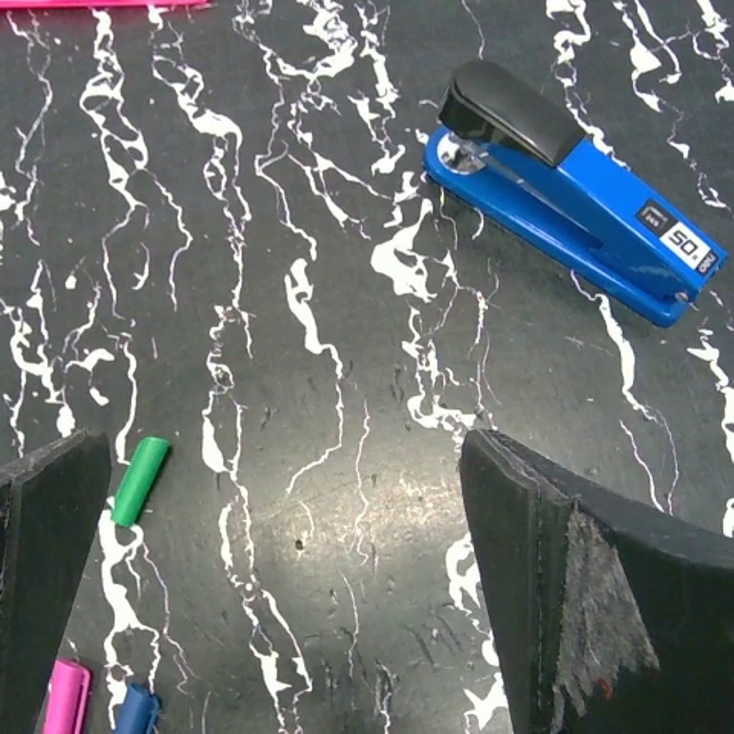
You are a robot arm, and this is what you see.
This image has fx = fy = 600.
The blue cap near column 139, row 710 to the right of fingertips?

nope

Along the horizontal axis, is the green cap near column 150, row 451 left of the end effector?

yep

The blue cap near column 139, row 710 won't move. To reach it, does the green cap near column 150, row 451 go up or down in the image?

down

